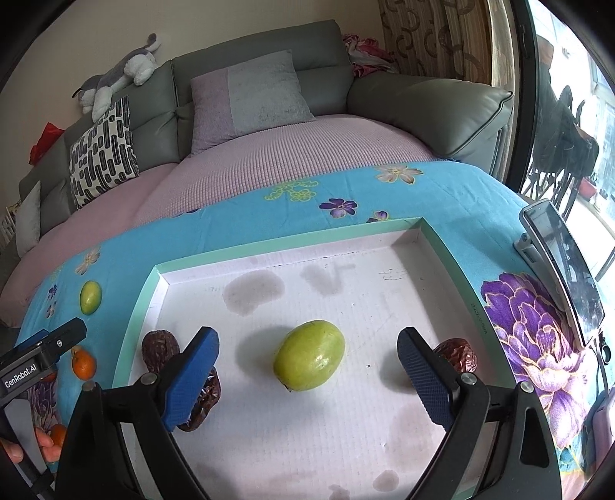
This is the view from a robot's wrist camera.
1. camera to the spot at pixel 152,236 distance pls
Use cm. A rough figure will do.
Depth: 32cm.
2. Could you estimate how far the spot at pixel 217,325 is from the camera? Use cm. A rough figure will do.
Roughly 19cm from the viewpoint.
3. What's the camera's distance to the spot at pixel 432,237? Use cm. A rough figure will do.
Looks like 19cm.
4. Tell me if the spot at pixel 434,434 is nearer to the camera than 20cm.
Yes.
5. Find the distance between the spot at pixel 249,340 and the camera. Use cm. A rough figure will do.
The spot at pixel 249,340 sits about 18cm away.
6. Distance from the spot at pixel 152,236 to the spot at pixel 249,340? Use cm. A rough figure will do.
27cm
